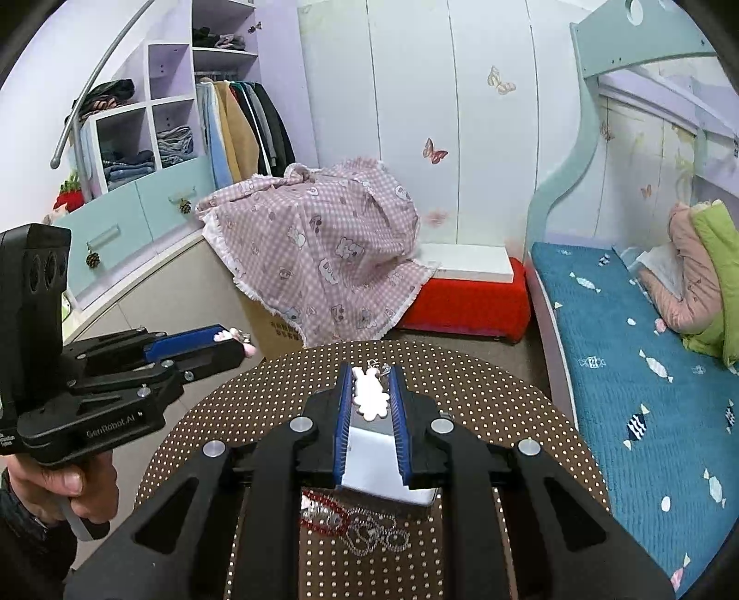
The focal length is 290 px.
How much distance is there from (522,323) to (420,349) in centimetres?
102.8

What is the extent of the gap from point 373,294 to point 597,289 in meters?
0.981

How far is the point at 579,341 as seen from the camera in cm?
71.1

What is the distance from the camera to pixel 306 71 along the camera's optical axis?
1113mm

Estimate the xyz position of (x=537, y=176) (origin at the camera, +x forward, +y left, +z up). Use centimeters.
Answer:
(111.8, -82.3, 60.9)

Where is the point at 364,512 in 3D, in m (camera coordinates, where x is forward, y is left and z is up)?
(0.225, 0.005, -0.209)

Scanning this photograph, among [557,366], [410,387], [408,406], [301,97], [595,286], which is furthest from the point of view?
[301,97]

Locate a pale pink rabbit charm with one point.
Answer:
(370, 397)

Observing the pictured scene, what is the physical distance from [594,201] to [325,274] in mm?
1362

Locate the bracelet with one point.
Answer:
[319,513]

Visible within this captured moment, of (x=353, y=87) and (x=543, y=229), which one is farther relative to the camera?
(x=543, y=229)

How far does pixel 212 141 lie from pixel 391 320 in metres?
1.088

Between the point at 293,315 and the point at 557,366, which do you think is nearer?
the point at 557,366

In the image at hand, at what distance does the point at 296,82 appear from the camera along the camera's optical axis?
1117 millimetres

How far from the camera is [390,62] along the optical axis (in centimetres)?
101.1

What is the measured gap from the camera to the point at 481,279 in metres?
1.202

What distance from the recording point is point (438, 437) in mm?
72

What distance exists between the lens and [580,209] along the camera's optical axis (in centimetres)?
110.3

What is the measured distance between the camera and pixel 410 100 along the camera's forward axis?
3.642ft

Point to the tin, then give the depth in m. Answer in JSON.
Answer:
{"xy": [416, 496], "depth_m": 0.181}
